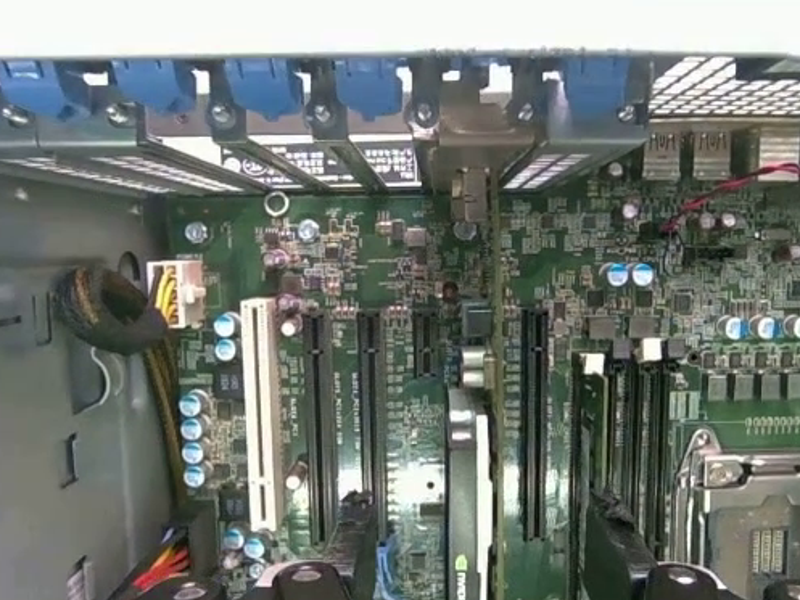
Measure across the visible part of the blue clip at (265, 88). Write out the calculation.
True size ≈ 1.3 cm
Edges: (230, 91), (301, 87)
Apparent size = √((301 − 230)² + (91 − 87)²) = 71 px
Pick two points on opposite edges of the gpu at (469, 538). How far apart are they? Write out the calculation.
True size ≈ 1.2 cm
Edges: (448, 538), (491, 538)
Apparent size = 491 − 448 = 43 px
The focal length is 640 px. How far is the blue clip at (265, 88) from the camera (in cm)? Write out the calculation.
Distance from the camera = focal length × true size / apparent size = 640 × 1.3 / 71 = 11.7 cm
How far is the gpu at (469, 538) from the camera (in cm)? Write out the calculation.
Distance from the camera = focal length × true size / apparent size = 640 × 1.2 / 43 = 17.9 cm
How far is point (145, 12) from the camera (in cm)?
8.4
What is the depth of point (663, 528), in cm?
24.8
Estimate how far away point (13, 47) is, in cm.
8.5
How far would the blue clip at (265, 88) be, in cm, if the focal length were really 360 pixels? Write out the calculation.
Distance from the camera = focal length × true size / apparent size = 360 × 1.3 / 71 = 6.6 cm
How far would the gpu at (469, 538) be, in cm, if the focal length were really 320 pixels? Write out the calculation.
Distance from the camera = focal length × true size / apparent size = 320 × 1.2 / 43 = 8.9 cm
